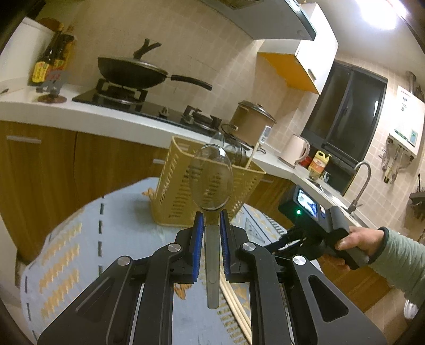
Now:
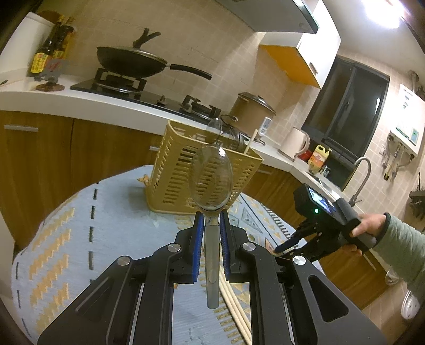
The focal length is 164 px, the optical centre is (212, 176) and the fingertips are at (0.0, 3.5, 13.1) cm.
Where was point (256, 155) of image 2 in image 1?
[258, 168]
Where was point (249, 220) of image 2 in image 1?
[252, 231]
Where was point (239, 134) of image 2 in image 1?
[240, 146]
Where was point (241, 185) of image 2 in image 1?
[244, 197]
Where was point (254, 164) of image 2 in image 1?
[257, 177]
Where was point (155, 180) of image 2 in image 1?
[161, 194]
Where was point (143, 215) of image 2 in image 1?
[149, 229]
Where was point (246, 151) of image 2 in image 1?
[249, 164]
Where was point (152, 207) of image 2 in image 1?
[158, 220]
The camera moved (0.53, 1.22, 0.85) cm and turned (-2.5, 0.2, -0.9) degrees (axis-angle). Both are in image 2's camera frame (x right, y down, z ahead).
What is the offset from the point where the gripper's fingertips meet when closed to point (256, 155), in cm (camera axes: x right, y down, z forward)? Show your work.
In image 1: (258, 168)
Lens distortion: small
Without the rotation = (258, 168) rotated by (2.5, -0.2, 0.9) degrees = (258, 162)
Shift in y = 162 - 155 = 7 px, too small to triangulate
Depth by eye: about 32.4 cm
Right of the camera: about 9.1 cm
Down from the camera: about -4.2 cm
From the fingertips = (right, down, depth) - fingertips = (9.1, -4.2, 32.4) - (0.0, 3.5, 13.1) = (9.1, -7.7, 19.3) cm
Between the fingers? no
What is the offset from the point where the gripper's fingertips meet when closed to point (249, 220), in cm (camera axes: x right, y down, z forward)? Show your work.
In image 1: (252, 231)
Lens distortion: small
Without the rotation = (252, 231) rotated by (2.5, -0.2, 0.9) degrees = (250, 224)
Shift in y = 224 - 220 = 4 px, too small to triangulate
Depth by eye: about 36.7 cm
Right of the camera: about 8.8 cm
Down from the camera: about 10.5 cm
From the fingertips = (right, down, depth) - fingertips = (8.8, 10.5, 36.7) - (0.0, 3.5, 13.1) = (8.8, 7.0, 23.6) cm
Between the fingers? no
